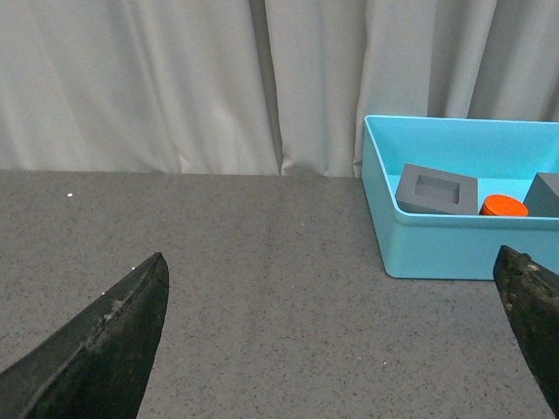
The z-distance from the camera to the box at pixel 434,252 is 42 centimetres.
Lining my fingers up with the box at pixel 434,252 takes a sideways move of 15 centimetres right.
